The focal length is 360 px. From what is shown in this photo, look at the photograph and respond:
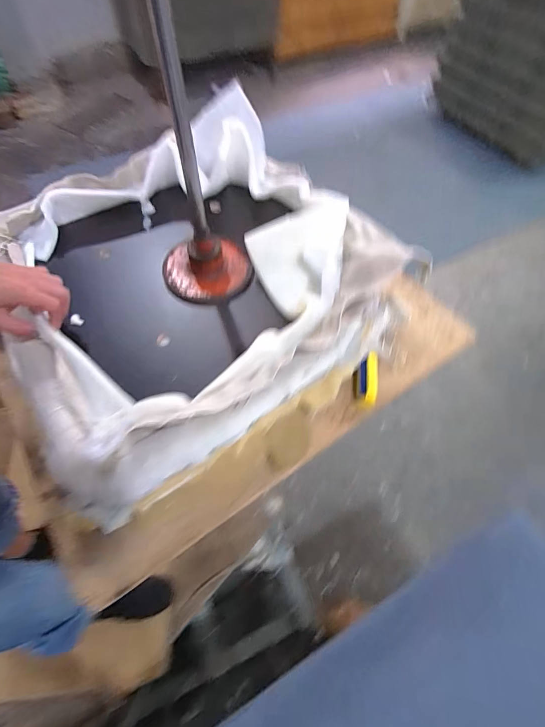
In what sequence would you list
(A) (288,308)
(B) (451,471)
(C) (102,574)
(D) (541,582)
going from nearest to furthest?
(C) (102,574) → (A) (288,308) → (D) (541,582) → (B) (451,471)

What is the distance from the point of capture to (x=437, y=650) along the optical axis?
0.65m

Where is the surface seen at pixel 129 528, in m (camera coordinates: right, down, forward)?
(-0.180, 0.206, 0.452)

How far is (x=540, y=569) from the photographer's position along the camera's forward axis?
714 mm

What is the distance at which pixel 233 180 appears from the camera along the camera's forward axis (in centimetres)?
72.8

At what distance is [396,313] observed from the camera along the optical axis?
641 mm

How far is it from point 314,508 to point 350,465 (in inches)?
11.72

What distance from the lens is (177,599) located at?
1.08m

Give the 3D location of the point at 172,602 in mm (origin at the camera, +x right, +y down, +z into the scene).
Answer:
(-301, 719, 1084)

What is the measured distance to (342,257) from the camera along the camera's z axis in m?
0.58

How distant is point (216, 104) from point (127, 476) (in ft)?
2.21

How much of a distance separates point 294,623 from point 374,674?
72.0cm

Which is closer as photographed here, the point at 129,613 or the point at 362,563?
the point at 129,613

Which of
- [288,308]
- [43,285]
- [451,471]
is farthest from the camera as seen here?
[451,471]

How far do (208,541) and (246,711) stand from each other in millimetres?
617

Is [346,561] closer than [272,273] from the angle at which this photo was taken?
No

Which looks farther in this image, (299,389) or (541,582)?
(541,582)

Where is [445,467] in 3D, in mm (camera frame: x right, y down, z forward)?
(794, 476, 1663)

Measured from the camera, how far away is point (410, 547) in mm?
1472

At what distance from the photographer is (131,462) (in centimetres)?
40.7

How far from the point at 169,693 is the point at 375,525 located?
0.95 m

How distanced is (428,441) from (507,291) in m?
1.08

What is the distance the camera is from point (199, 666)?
118.3 centimetres
